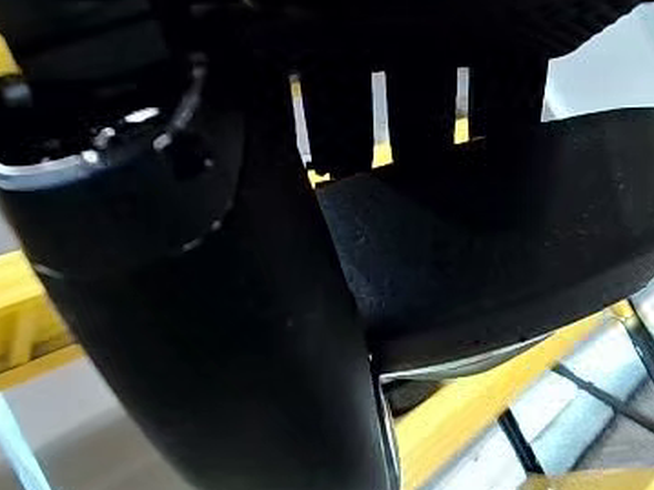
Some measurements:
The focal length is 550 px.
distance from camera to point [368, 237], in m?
0.082 m.

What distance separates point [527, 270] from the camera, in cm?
7.7 cm.

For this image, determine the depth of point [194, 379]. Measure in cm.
6.3 cm.

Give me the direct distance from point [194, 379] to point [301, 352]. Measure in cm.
1.2 cm.

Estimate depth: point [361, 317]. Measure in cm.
7.7 cm.

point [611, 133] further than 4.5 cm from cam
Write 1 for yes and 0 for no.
1

